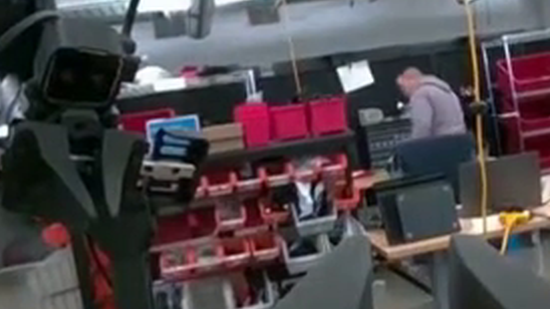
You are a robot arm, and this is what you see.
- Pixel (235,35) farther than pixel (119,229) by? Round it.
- about 15 feet
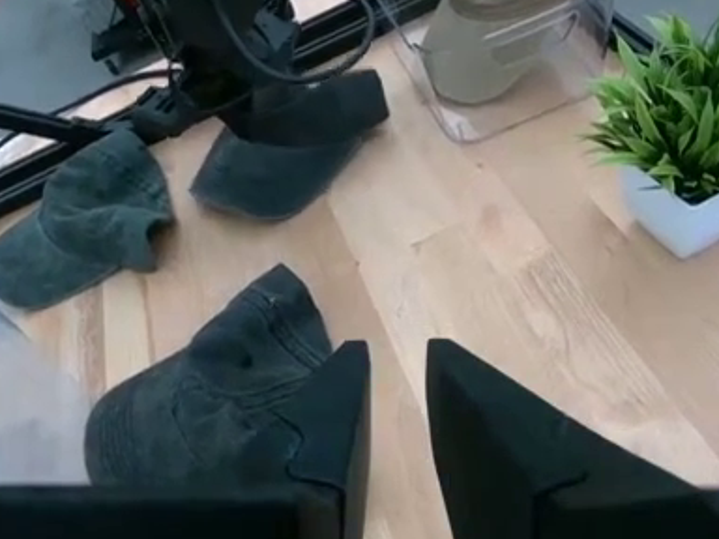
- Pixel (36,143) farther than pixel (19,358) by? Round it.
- about 1 foot
